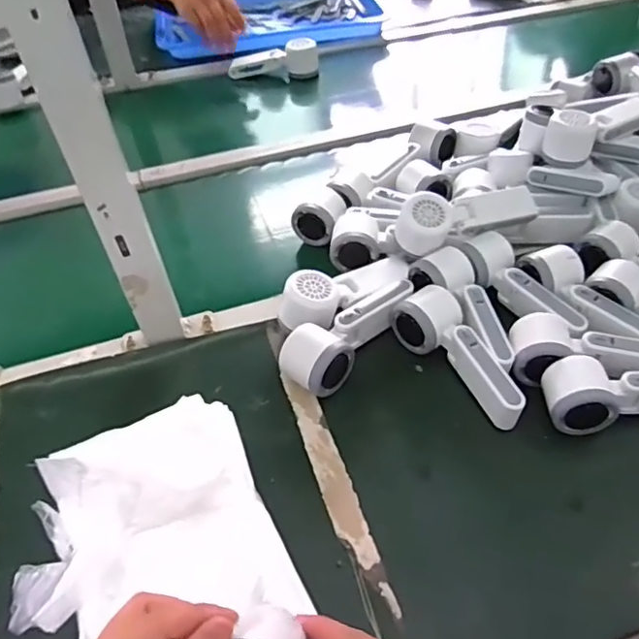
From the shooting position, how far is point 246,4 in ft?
4.479

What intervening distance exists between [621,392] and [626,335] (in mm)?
74

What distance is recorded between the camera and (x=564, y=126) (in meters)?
0.714

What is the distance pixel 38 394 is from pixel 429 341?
1.276 feet

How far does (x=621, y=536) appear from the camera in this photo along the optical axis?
472 millimetres

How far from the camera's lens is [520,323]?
0.582 meters

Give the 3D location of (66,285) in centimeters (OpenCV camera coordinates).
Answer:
(-80.6, -10.7, 192.1)

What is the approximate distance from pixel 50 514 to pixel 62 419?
0.165 m

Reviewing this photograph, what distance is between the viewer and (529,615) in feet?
1.423

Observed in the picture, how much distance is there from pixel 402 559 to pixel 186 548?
0.566ft

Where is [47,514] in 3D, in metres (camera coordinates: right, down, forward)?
(-0.198, 0.142, 0.433)

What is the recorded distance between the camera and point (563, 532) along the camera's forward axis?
1.572 feet

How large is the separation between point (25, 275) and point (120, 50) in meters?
1.034

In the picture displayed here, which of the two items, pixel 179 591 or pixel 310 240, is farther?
pixel 310 240

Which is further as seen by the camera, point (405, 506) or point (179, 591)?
point (405, 506)

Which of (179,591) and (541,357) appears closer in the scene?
(179,591)

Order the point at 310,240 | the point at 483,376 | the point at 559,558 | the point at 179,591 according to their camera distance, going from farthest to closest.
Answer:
the point at 310,240
the point at 483,376
the point at 559,558
the point at 179,591

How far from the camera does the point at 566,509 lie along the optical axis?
0.495m

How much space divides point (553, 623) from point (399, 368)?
0.264 meters

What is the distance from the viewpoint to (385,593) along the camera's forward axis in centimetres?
44.9

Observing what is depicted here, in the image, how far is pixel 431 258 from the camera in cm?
62.9

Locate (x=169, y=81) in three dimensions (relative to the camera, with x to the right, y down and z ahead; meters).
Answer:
(-0.279, -0.442, 1.121)

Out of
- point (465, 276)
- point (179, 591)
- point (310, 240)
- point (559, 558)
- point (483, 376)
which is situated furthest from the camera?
point (310, 240)
